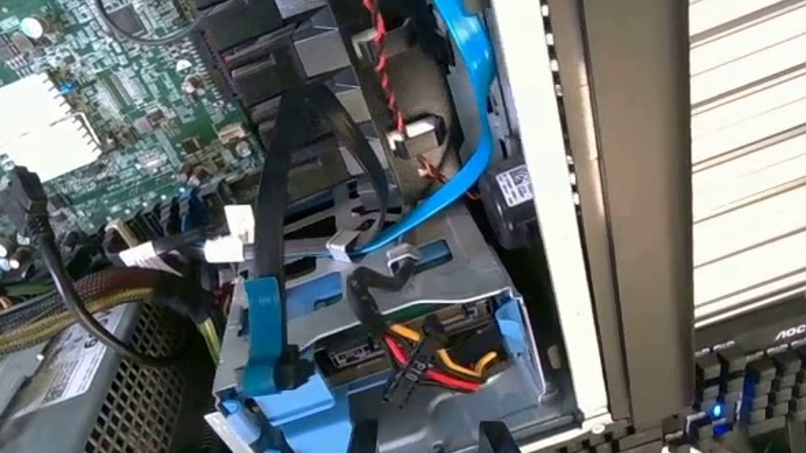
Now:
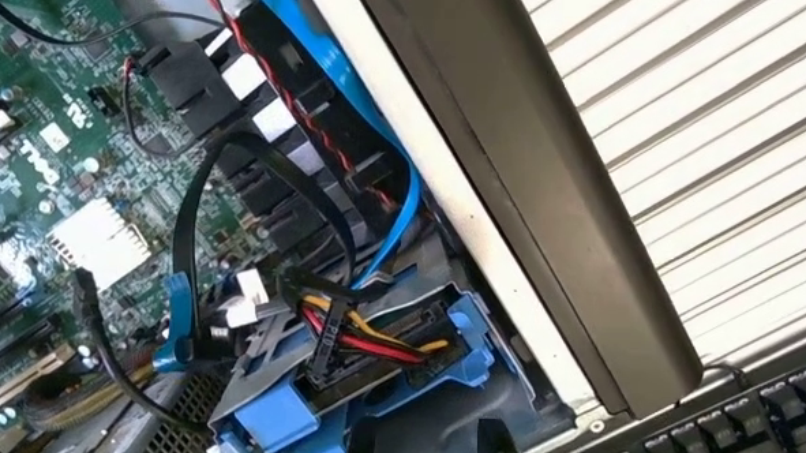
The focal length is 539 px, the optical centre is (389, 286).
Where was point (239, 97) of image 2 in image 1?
[283, 14]
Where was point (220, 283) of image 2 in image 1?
[184, 198]
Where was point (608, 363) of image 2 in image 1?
[631, 382]
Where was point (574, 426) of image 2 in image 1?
[579, 426]
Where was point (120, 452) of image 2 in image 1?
[77, 392]
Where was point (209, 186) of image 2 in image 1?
[189, 87]
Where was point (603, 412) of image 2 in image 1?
[608, 418]
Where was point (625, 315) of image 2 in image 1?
[660, 345]
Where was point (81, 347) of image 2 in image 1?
out of view
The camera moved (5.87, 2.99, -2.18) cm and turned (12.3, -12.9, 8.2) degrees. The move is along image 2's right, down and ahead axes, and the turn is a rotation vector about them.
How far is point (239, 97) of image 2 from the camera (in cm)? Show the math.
In image 1: (283, 14)
Lens distortion: small
Corrected for the turn = (283, 14) rotated by (-12.3, 12.9, -8.2) degrees = (383, 159)
Parallax in x = 383 - 239 = 144 px
Pixels from centre = 383 - 389 = -6 px
Depth = (focal length · move right - pixels from centre · move ahead) / parallax = (539 · 5.87 - (-6) · (-2.18)) / 144 = (3163.93 - 13.08) / 144 = 3150.85 / 144 = 21.9 cm
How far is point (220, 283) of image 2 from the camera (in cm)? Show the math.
In image 1: (184, 198)
Lens distortion: small
Corrected for the turn = (184, 198) rotated by (-12.3, 12.9, -8.2) degrees = (313, 336)
Parallax in x = 313 - 220 = 93 px
Pixels from centre = 313 - 389 = -76 px
Depth = (focal length · move right - pixels from centre · move ahead) / parallax = (539 · 5.87 - (-76) · (-2.18)) / 93 = (3163.93 - 165.68) / 93 = 2998.25 / 93 = 32.2 cm
